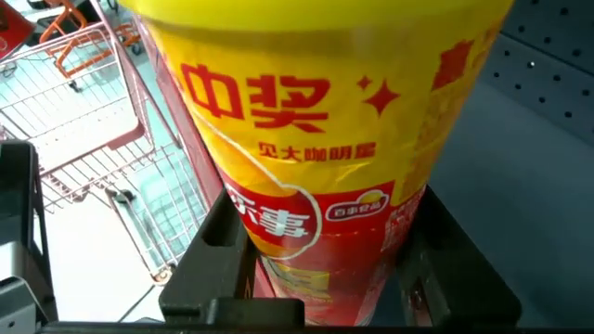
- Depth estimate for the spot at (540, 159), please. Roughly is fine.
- roughly 0.26 m
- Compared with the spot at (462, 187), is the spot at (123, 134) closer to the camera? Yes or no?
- no
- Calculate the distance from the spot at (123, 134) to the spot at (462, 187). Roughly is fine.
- roughly 0.65 m
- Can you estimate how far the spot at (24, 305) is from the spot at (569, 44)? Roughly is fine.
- roughly 0.62 m
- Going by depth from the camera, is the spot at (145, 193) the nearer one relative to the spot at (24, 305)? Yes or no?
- no
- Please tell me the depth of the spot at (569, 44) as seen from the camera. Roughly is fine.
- roughly 0.25 m
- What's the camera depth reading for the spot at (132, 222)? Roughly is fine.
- roughly 1.28 m
